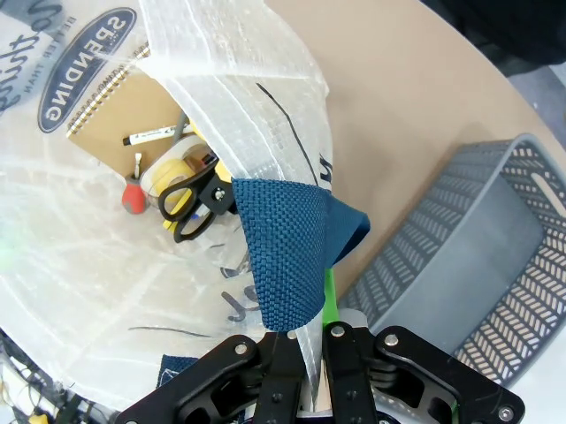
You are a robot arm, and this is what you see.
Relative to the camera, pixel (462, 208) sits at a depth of 24.9 cm.
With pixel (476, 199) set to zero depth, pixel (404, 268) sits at 4.9 cm.
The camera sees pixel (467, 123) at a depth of 34.5 cm.
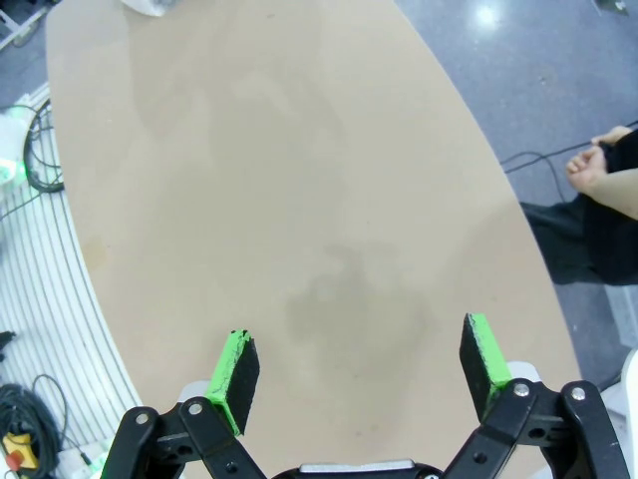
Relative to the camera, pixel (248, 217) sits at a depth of 45.6 cm.
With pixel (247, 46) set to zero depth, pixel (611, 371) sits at 68.0 cm.
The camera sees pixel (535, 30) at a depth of 133.5 cm.
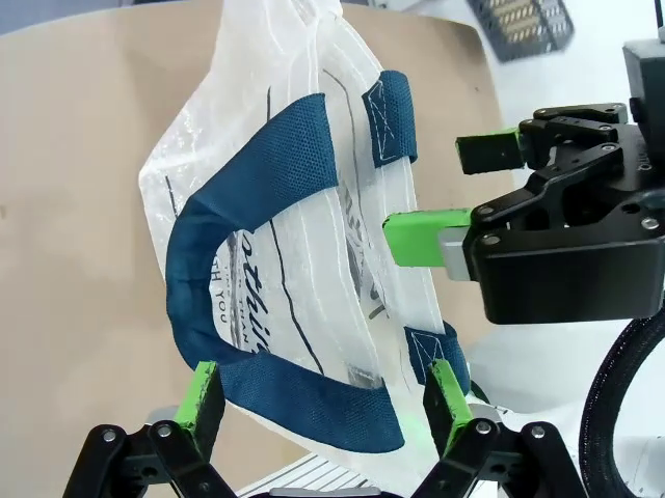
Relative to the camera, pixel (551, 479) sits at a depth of 6.7 cm.
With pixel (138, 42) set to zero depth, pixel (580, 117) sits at -15.9 cm.
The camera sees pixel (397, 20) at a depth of 50.7 cm.
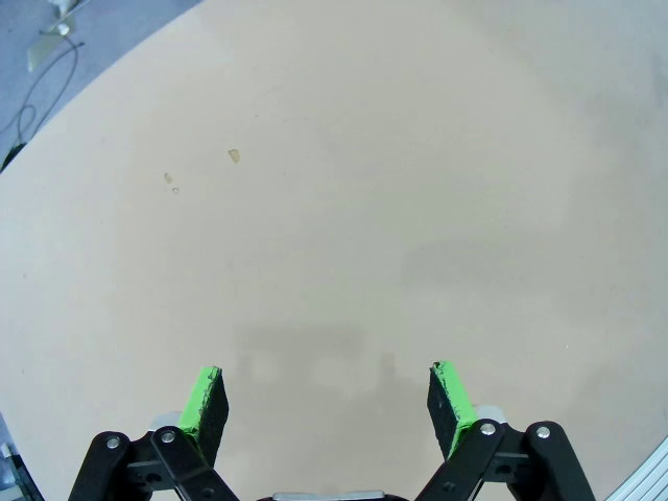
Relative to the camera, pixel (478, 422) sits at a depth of 9.7 cm.
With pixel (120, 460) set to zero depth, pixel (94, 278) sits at 19.3 cm.
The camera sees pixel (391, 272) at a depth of 24.8 cm.
